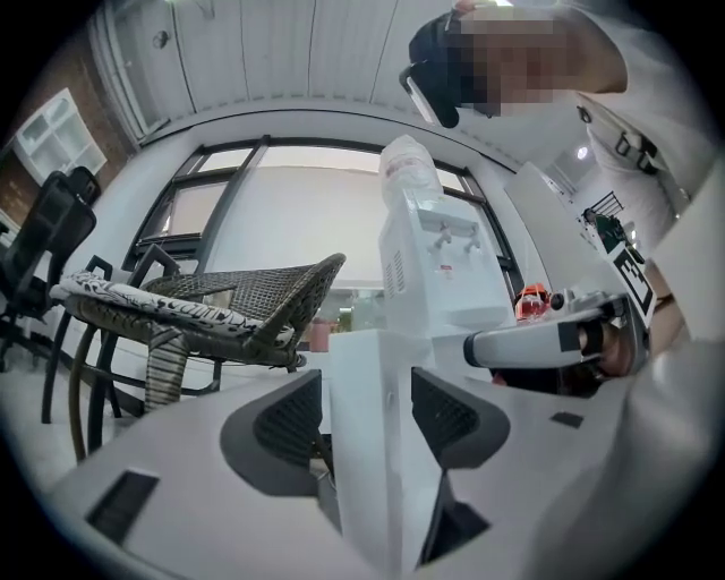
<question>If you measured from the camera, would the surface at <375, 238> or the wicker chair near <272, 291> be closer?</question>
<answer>The closer one is the wicker chair near <272, 291>.</answer>
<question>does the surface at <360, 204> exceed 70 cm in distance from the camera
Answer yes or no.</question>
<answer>yes</answer>
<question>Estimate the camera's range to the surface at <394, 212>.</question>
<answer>It's roughly 53.5 cm from the lens.</answer>
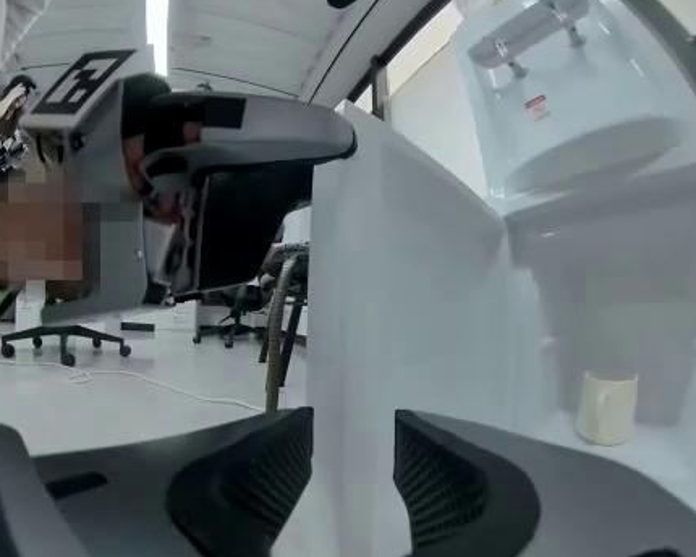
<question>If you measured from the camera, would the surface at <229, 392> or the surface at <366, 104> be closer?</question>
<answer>The closer one is the surface at <229, 392>.</answer>
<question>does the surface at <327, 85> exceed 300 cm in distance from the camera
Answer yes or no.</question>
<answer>no</answer>
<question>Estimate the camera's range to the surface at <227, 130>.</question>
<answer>It's roughly 9.3 cm from the lens.</answer>
